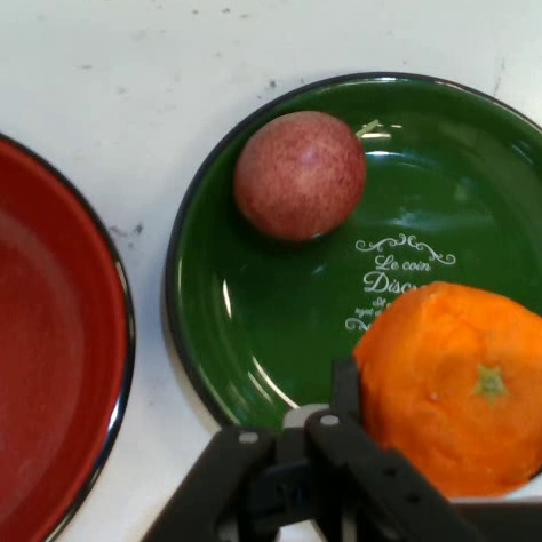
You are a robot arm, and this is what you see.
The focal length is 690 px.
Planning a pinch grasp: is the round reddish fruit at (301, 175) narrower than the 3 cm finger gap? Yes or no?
no
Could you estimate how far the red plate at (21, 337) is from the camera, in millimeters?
Maybe 330 mm.
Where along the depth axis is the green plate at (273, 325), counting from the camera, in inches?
Maybe 13.6 in.
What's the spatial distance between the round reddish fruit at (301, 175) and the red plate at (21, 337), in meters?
0.154 m or so.
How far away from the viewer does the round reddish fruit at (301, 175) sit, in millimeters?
Maybe 317 mm.
